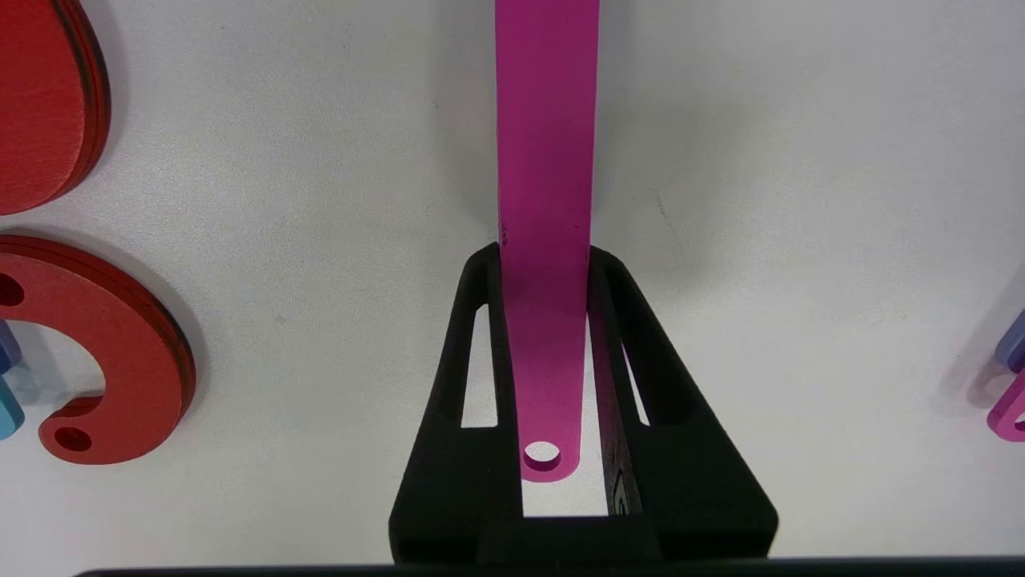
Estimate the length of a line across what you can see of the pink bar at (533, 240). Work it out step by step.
Physical size ≈ 1.9 cm
Edges: (500, 240), (589, 240)
Apparent size = 589 − 500 = 89 px
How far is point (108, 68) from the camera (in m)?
0.11
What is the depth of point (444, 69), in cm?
11.3
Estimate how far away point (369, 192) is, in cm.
12.5
